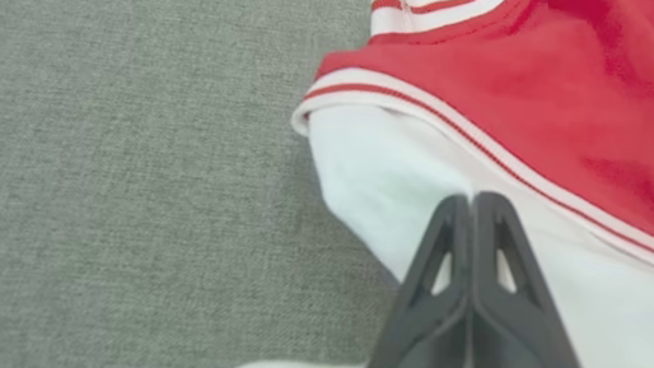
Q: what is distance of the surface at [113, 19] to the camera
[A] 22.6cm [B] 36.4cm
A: A
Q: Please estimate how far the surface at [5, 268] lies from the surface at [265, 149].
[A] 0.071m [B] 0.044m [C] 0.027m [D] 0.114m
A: A
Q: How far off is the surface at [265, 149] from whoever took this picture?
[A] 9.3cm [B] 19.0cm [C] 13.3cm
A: B
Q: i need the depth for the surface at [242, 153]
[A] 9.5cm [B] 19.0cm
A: B
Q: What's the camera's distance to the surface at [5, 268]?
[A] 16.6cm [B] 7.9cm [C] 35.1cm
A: A
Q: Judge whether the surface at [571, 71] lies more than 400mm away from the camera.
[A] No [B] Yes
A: A
